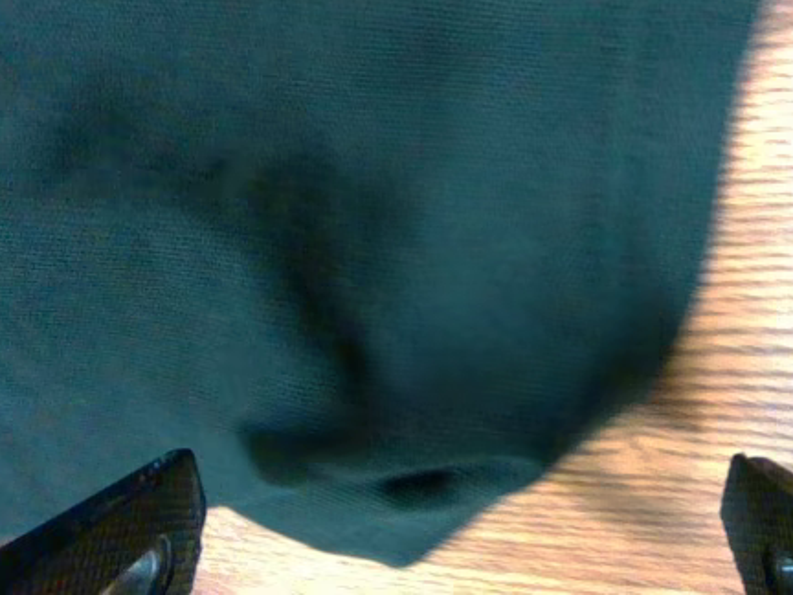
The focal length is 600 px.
Prompt: does the tool need to go right to center on the black garment at pixel (305, 164)
Response: No.

Prompt: Is the black garment at pixel (305, 164) still farther away than 0.9 inches along the line the tool tip is pointing?
Response: Yes.

